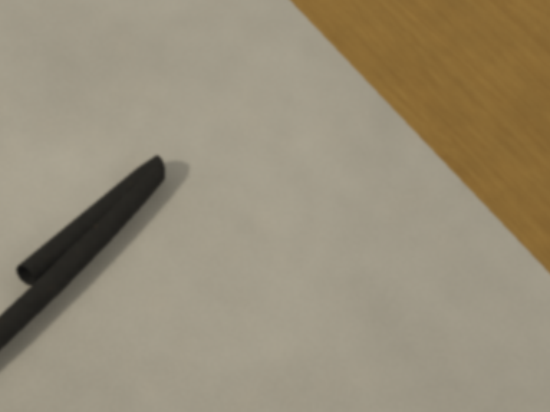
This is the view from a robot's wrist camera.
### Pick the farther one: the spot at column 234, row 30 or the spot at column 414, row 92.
the spot at column 414, row 92

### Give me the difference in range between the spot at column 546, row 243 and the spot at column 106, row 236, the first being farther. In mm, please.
1325 millimeters

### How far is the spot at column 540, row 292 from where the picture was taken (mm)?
279 millimeters

